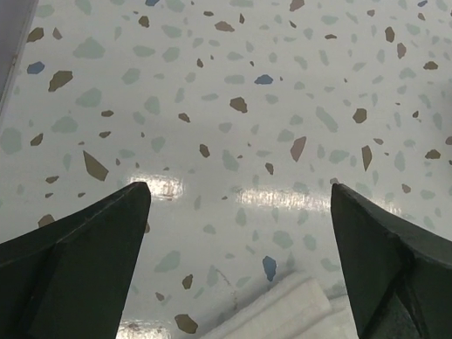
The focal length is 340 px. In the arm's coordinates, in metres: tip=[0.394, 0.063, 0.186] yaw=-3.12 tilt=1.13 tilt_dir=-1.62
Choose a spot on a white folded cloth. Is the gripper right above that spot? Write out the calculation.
White folded cloth: pixel (278, 314)
Spot straight below the gripper: (219, 212)
Gap right in the picture ≈ 0.049 m
Gap up in the picture ≈ -0.082 m
Picture right, in the arm's axes = (cos(yaw), sin(yaw)) = (cos(-3.12), sin(-3.12)) = (-1.000, -0.022)
Picture up, in the arm's axes = (-sin(yaw), cos(yaw)) = (0.022, -1.000)
Move = gap right × picture right + gap up × picture up = 0.049 × (-1.000, -0.022) + (-0.082) × (0.022, -1.000) = (-0.051, 0.081) m
Goal = tip + move = (0.394, 0.063) + (-0.051, 0.081) = (0.343, 0.144) m
Distance to move = √((-0.051)² + 0.081²) = 0.096 m
Lined up (within 0.02 m)? 0.096 ≥ 0.02, so no
